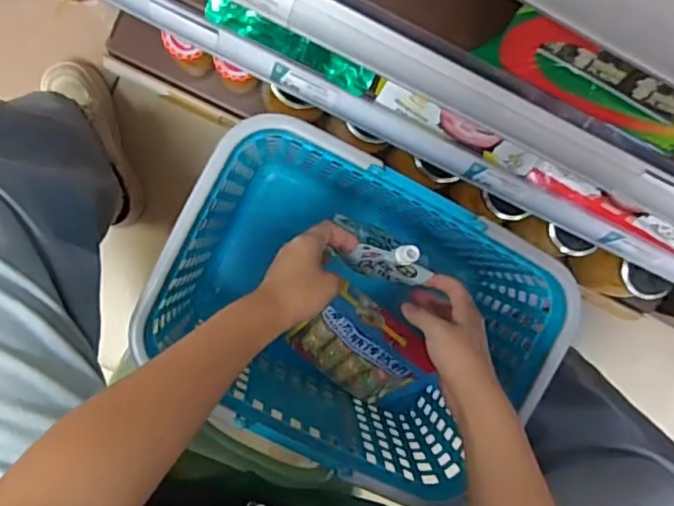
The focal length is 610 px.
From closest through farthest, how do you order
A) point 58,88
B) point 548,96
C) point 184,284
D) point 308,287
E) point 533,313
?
point 548,96, point 308,287, point 533,313, point 184,284, point 58,88

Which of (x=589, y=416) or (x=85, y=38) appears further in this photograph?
(x=85, y=38)

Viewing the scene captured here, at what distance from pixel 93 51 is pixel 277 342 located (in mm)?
613

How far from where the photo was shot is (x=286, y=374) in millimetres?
726

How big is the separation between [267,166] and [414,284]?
25.0 cm

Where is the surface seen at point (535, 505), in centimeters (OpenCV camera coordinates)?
(13.6, 17.4, 42.4)

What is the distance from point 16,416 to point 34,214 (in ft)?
0.565

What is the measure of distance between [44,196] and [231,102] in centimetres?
35.7

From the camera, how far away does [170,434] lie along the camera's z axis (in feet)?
1.217

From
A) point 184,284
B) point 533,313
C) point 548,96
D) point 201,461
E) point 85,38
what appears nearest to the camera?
point 548,96

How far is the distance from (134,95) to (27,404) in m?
0.629

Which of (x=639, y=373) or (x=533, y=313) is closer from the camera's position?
(x=533, y=313)

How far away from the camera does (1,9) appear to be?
0.954 meters

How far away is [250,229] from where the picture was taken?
0.763 m

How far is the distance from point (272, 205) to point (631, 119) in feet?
1.519

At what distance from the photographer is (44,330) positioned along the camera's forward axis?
1.561 ft

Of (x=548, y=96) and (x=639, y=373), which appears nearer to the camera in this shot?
(x=548, y=96)

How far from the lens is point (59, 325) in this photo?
1.615 ft

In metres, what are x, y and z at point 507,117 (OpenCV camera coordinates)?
(0.118, -0.094, 0.430)

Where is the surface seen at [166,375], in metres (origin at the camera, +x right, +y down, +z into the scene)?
(-0.107, 0.077, 0.377)

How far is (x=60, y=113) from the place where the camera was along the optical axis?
737mm

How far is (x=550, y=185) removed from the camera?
0.633 meters

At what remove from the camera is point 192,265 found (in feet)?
2.375
